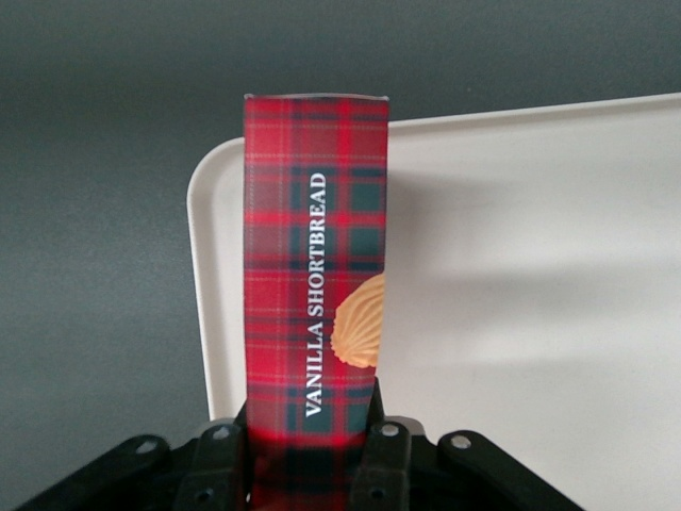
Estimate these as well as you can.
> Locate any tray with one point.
(532, 320)
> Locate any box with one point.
(314, 267)
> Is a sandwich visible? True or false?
false
